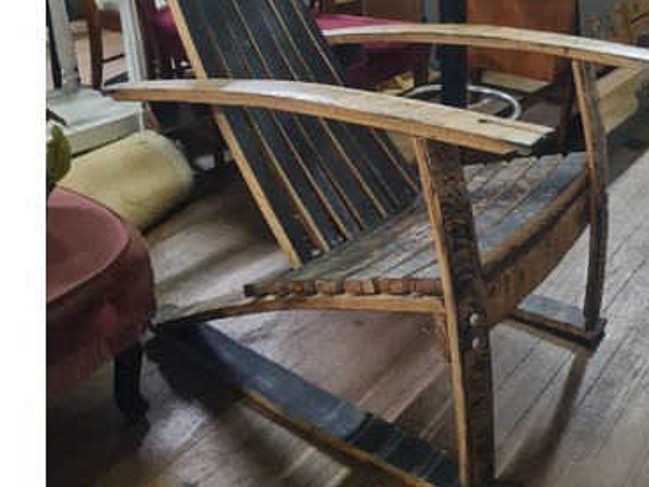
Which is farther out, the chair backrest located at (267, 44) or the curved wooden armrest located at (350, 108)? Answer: Looks like the chair backrest.
